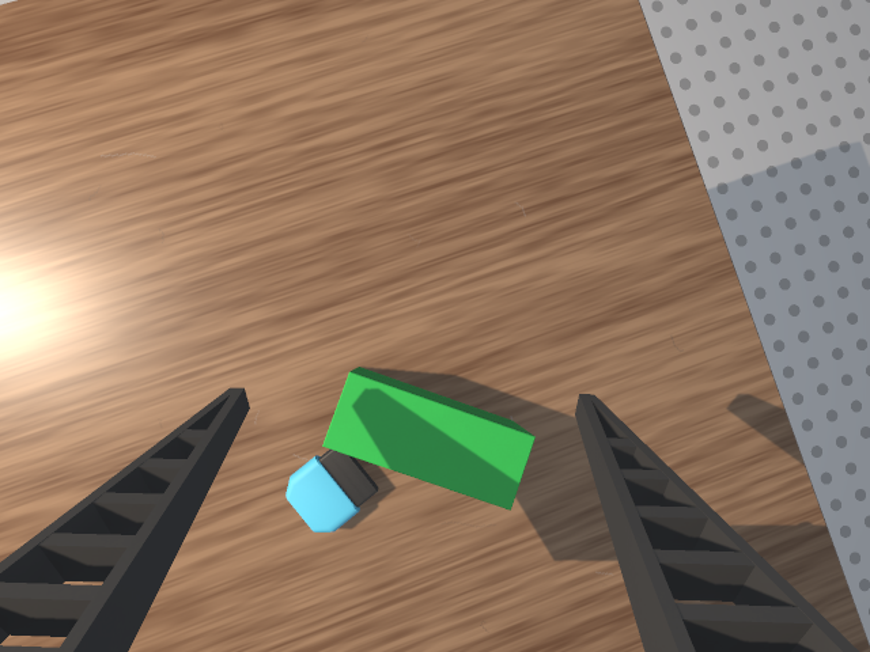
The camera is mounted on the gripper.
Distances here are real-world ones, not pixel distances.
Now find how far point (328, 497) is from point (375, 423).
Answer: 2.0 inches
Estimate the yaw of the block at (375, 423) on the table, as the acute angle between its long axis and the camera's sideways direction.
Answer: 20°
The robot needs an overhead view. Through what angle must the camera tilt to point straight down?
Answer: 4°
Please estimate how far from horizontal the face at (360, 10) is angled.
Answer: 0°
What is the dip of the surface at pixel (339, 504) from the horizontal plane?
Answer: 0°
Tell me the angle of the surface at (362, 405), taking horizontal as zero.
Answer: 0°
